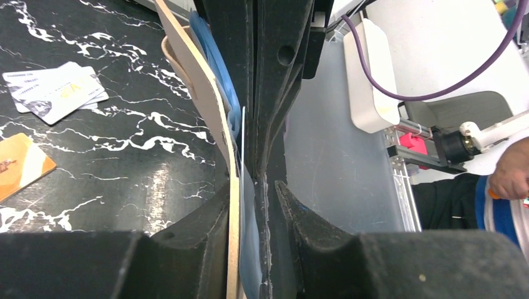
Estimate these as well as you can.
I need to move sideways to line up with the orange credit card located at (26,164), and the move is 27 cm to the left.
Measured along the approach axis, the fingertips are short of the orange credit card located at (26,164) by 10 cm.
